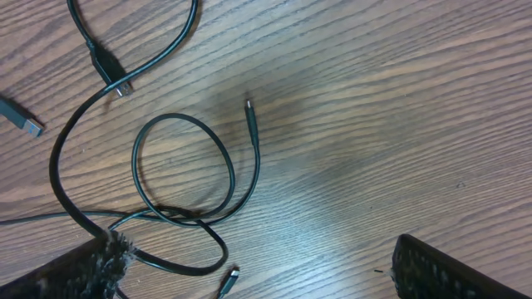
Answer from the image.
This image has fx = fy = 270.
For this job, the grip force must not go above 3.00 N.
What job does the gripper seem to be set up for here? Handling or sorting cables
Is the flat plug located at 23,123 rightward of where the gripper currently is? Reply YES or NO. NO
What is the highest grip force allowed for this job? The highest grip force allowed is 3.00 N.
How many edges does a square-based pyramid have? Eight edges
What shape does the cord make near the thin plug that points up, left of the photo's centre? A rounded loop
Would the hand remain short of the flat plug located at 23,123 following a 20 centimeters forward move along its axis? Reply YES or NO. NO
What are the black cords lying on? A wood-grain surface
